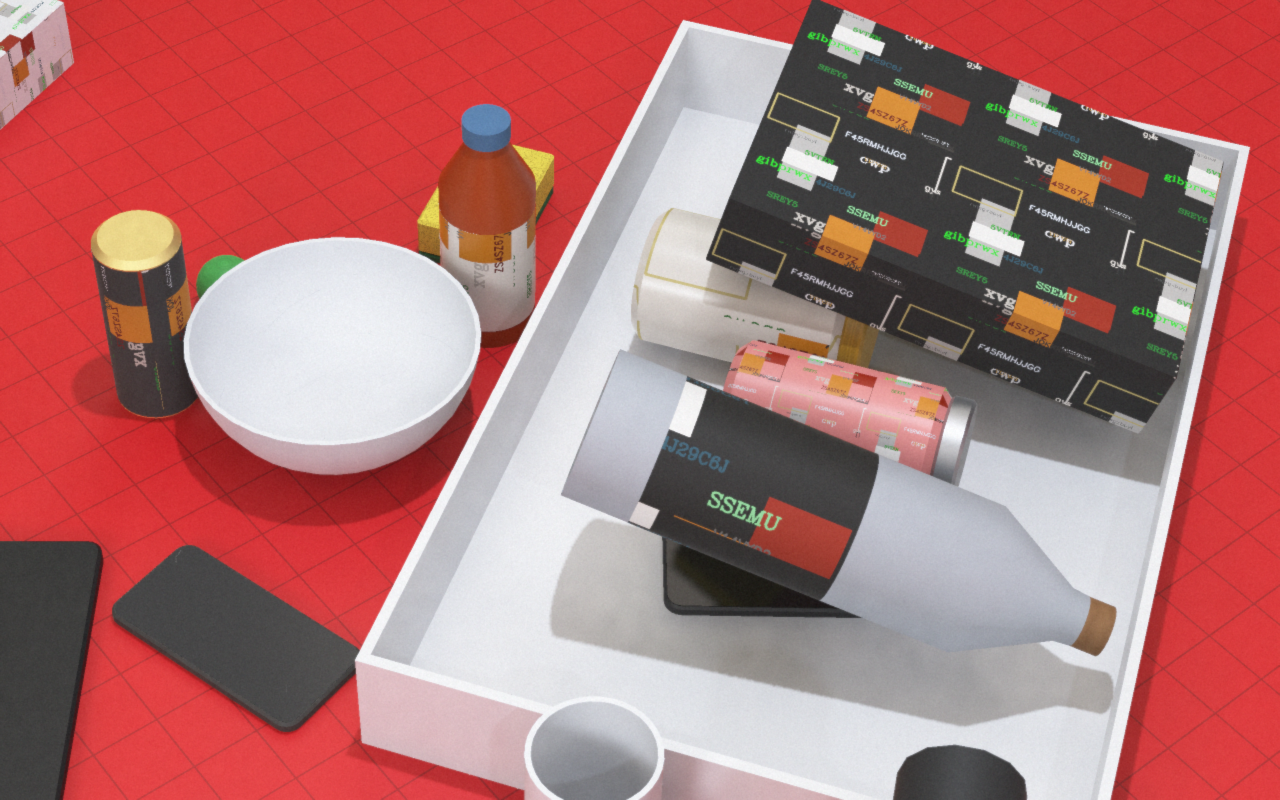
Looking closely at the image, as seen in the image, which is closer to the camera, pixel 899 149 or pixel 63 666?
pixel 63 666

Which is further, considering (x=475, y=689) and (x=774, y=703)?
(x=774, y=703)

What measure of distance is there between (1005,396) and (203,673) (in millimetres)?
539

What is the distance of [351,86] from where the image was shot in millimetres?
1702

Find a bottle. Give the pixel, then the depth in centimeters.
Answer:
[822, 516], 125.8 centimeters

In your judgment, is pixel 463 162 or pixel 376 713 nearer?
pixel 376 713

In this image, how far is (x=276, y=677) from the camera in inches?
51.96

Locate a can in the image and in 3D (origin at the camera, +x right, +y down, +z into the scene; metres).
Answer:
(145, 311), at (-0.295, -0.053, 1.394)

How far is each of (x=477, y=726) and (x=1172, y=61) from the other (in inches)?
32.43

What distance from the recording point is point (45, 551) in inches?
54.03

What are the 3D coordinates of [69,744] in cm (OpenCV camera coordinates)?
(-31.3, 18.9, 128.2)

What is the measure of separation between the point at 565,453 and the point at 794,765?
0.266 metres

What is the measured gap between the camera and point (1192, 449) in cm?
148.1

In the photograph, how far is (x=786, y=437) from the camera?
127.1 centimetres

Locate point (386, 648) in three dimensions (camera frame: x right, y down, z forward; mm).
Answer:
(-139, 136, 1278)

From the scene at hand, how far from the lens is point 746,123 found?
1.685 meters

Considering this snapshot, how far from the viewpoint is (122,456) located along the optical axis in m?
1.443

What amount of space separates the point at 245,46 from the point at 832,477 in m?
0.683

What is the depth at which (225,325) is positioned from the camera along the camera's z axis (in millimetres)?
1463
